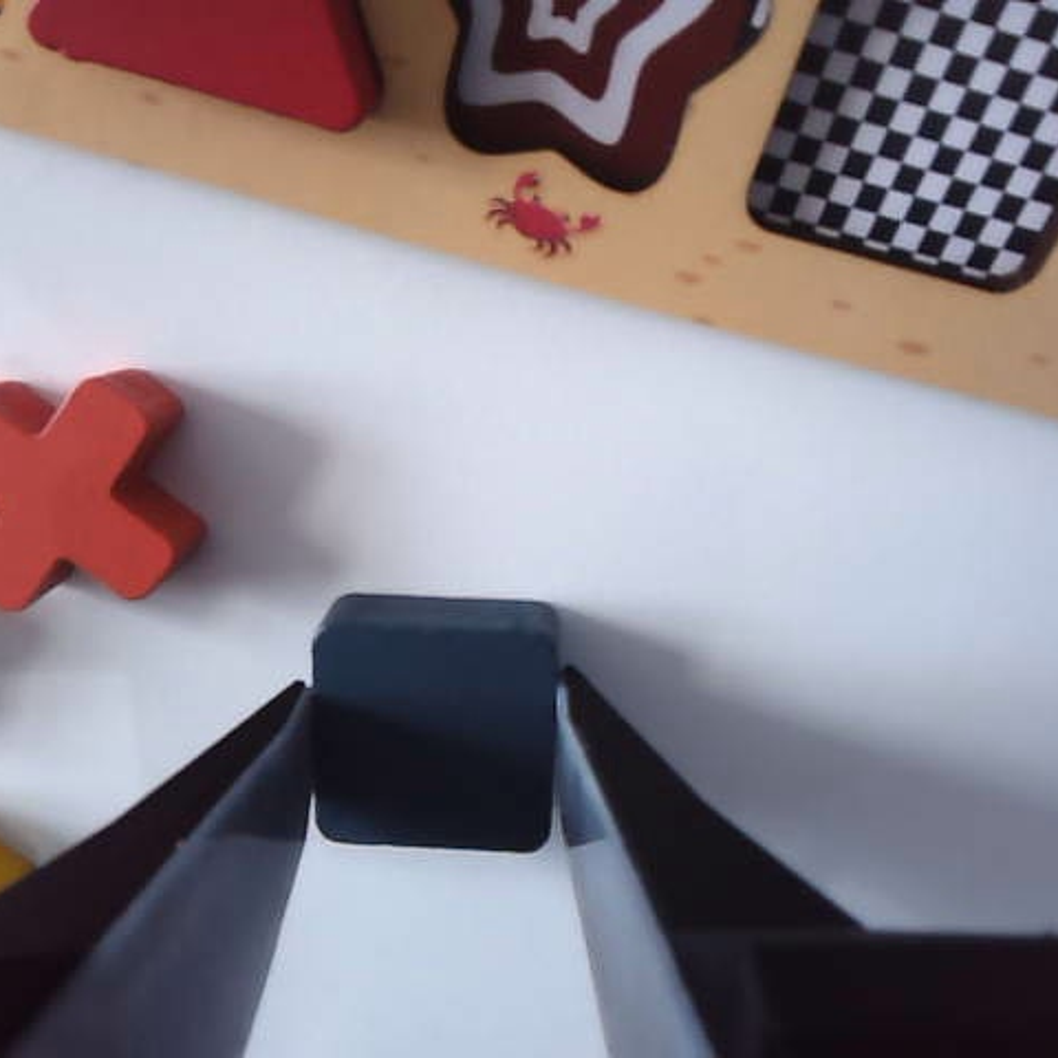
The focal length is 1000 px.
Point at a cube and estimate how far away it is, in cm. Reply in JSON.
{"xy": [435, 717], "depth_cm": 11.7}
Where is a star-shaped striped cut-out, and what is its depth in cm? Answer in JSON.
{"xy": [600, 76], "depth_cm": 11.0}
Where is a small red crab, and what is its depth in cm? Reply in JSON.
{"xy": [545, 214], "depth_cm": 11.6}
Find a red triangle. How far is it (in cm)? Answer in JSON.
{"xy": [217, 42], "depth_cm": 10.3}
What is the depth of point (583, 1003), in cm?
15.6
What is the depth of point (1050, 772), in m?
0.143
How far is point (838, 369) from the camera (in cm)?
12.6
